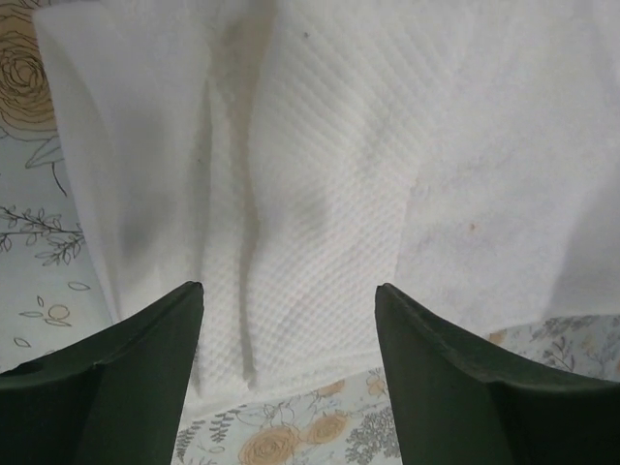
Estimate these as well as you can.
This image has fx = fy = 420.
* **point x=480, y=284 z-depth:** 278 mm
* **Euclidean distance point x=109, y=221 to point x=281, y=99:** 82 mm
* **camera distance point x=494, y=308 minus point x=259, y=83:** 139 mm
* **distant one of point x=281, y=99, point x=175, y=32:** point x=281, y=99
